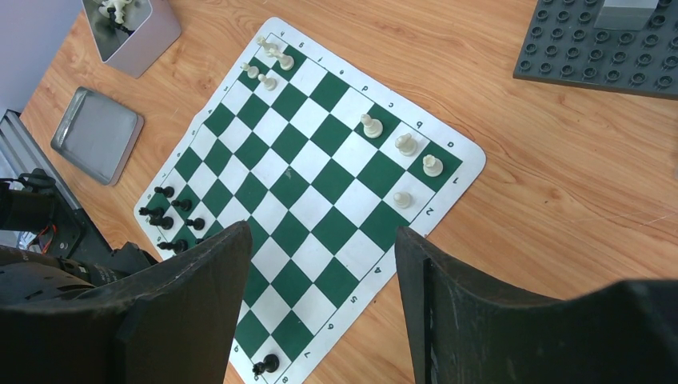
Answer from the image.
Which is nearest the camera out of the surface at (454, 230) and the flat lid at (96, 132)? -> The surface at (454, 230), it seems.
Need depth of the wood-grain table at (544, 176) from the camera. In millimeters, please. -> 287 mm from the camera.
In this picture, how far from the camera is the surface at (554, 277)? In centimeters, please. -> Close to 27.0 cm.
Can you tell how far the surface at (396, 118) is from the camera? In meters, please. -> Approximately 0.349 m.
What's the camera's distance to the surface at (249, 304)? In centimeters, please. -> About 37.8 cm from the camera.
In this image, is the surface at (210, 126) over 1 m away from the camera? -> no
